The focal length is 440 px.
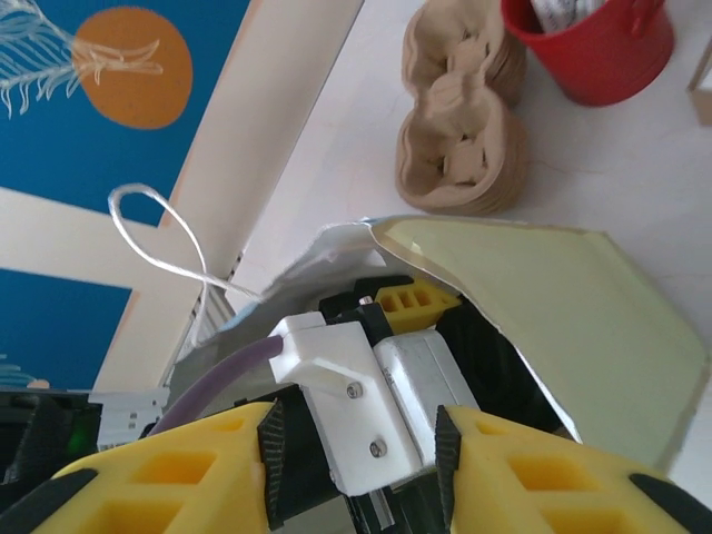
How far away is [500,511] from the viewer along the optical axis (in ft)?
0.19

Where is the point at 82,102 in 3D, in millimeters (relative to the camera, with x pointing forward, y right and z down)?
(603, -378, -229)

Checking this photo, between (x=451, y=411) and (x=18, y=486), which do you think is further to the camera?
(x=18, y=486)

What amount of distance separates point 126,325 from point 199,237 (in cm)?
21.3

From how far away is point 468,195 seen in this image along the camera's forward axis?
0.36 meters

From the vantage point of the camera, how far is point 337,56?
0.73 meters

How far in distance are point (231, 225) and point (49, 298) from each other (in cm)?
32.0

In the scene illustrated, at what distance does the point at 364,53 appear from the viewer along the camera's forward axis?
2.114 ft

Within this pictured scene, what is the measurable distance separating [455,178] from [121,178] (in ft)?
1.74

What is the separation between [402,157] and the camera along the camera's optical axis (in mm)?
412

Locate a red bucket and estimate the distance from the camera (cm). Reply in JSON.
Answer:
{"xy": [590, 46], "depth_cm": 31.1}

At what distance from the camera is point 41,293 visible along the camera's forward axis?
0.69 metres

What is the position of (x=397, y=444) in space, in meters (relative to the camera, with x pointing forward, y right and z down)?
(0.136, 0.014, 0.055)

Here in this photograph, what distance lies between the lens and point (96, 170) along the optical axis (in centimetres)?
65.2

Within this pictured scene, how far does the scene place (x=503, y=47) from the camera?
0.37 meters

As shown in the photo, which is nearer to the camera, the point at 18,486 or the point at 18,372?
the point at 18,486

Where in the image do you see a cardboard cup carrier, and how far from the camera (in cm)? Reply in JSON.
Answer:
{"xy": [462, 146], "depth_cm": 41.7}

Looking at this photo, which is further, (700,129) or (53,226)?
(53,226)

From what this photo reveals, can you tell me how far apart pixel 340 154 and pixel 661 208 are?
41.2 cm
